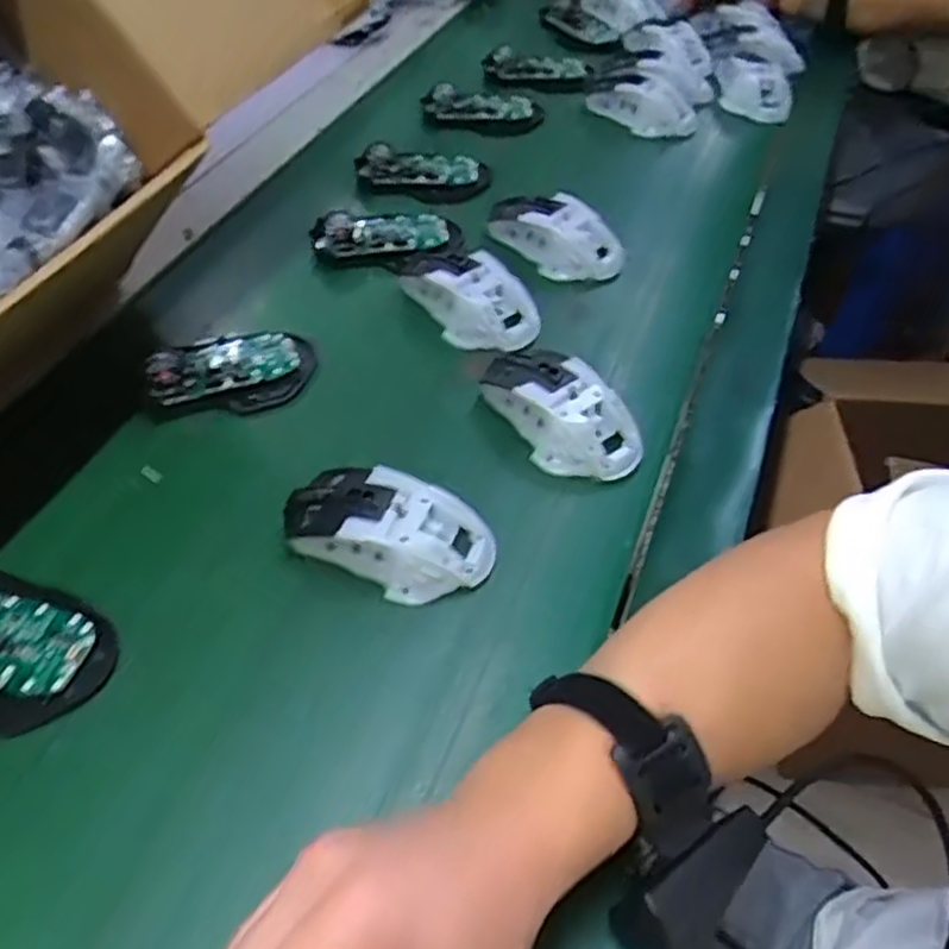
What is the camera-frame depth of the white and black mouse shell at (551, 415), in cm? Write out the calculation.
Edges: (518, 353), (616, 480)
True size parallel to the image plane ≈ 10.2 cm
Apparent size = sqrt((616 - 518)^2 + (480 - 353)^2) = 160 px
Focal length ≈ 810 px
Distance from the camera = focal length * true size / apparent size = 810 * 10.2 / 160 = 51.6 cm
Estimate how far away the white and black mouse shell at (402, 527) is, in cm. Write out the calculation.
Edges: (296, 488), (481, 584)
True size parallel to the image plane ≈ 11.5 cm
Apparent size = sqrt((481 - 296)^2 + (584 - 488)^2) = 208 px
Distance from the camera = focal length * true size / apparent size = 810 * 11.5 / 208 = 44.8 cm
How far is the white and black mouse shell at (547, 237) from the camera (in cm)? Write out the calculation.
Edges: (508, 198), (615, 277)
True size parallel to the image plane ≈ 10.6 cm
Apparent size = sqrt((615 - 508)^2 + (277 - 198)^2) = 133 px
Distance from the camera = focal length * true size / apparent size = 810 * 10.6 / 133 = 64.6 cm
